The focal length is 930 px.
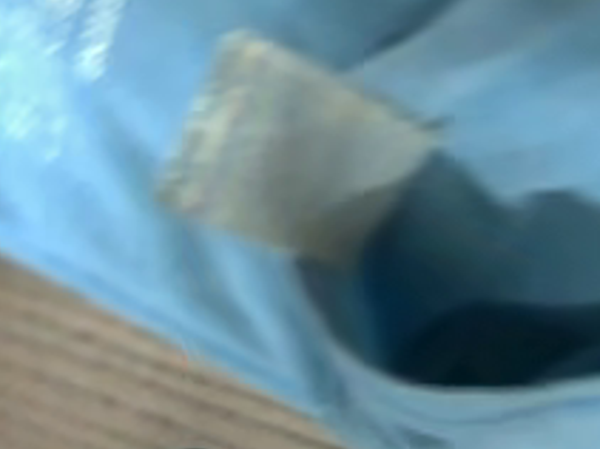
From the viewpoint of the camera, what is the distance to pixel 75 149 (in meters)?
0.195

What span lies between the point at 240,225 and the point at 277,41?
3.8 centimetres

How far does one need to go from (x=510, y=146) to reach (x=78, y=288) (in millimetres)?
102

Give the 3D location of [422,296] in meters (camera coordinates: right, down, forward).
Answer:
(0.026, 0.015, 0.192)

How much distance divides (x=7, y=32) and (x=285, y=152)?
0.206ft

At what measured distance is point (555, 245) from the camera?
18.2 cm

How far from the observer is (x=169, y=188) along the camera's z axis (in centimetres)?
19.2

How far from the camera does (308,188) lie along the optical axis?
186 millimetres

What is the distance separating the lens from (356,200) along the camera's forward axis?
18.6cm

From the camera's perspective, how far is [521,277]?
18.7 cm

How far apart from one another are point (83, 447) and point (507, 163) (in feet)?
0.436

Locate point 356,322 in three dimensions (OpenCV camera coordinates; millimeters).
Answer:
(12, 20, 194)

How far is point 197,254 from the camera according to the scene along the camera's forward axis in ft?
0.641

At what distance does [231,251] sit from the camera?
0.632 feet

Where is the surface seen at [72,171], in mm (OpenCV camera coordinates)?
(-47, -11, 197)

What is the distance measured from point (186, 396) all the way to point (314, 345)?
4.7cm

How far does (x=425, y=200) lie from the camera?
185 mm

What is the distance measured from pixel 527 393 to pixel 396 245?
0.130 ft
